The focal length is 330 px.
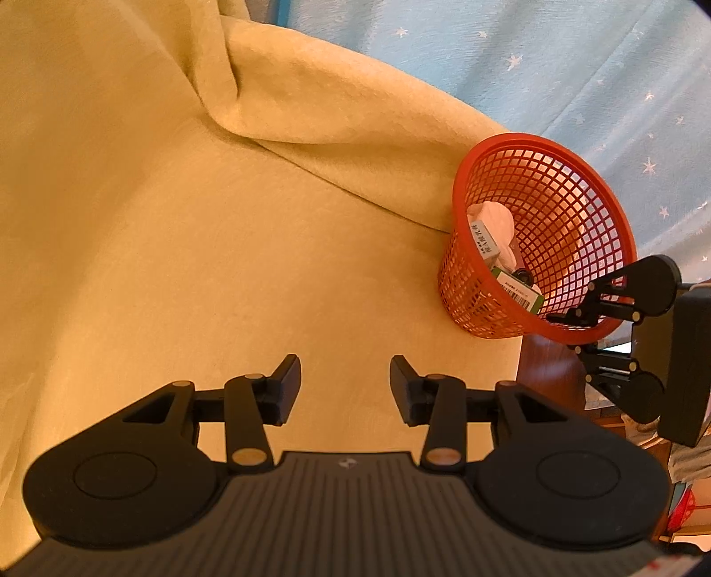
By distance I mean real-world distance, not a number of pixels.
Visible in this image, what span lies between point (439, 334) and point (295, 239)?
7.76 inches

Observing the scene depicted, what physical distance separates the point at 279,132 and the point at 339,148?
7.6cm

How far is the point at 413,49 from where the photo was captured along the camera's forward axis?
321mm

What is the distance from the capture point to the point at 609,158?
35.3 centimetres

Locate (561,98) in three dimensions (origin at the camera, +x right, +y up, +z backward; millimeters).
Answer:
(282, 259, -310)

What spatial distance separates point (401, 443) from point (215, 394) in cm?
27.3

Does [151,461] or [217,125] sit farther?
[217,125]

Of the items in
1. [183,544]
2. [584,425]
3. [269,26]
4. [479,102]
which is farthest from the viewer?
[479,102]

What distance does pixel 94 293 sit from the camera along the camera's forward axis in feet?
0.883

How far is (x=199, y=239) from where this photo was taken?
1.063 feet

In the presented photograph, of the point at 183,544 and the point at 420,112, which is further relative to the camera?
the point at 420,112

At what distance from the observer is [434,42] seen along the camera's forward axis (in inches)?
11.95

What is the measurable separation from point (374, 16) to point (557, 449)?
438 mm

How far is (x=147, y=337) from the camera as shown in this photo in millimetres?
279

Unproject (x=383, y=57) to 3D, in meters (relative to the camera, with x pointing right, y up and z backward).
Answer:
(0.044, 0.304, -0.342)

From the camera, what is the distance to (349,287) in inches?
14.12

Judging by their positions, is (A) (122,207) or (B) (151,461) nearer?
(B) (151,461)

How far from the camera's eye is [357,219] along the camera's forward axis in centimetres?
39.1

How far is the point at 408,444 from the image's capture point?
0.316 meters

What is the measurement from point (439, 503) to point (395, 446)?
0.292 meters

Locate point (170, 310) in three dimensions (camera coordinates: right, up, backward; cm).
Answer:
(-17.8, -1.7, -29.2)

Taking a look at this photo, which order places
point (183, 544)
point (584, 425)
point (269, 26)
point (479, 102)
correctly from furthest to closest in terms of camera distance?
point (479, 102), point (269, 26), point (584, 425), point (183, 544)
